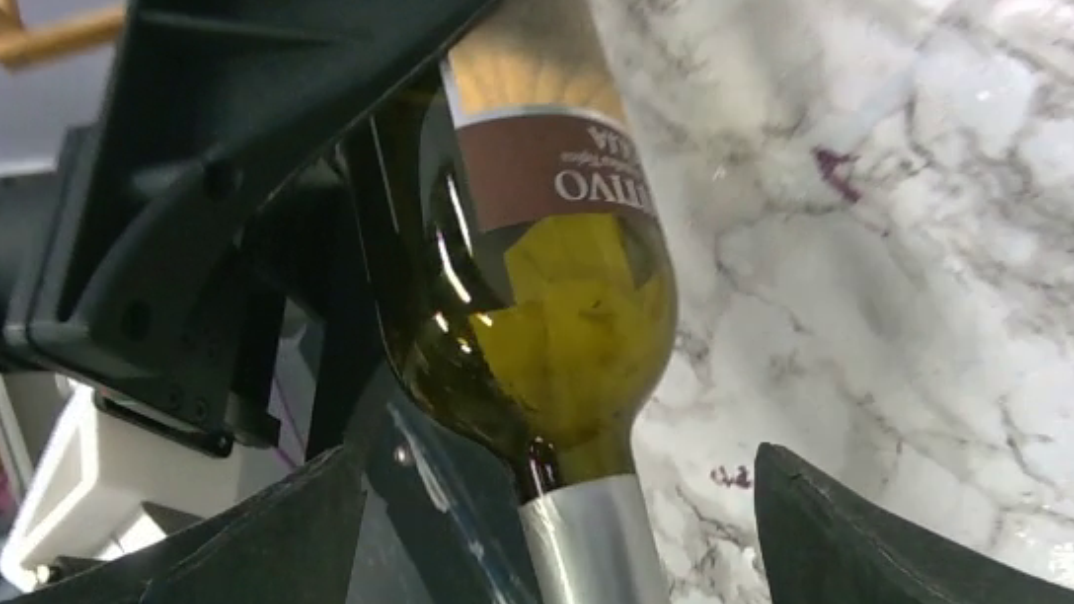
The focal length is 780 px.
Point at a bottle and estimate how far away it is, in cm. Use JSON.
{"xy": [516, 251], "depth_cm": 16.4}
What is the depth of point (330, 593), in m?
0.129
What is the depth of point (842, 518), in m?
0.101
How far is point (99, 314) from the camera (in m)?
0.140
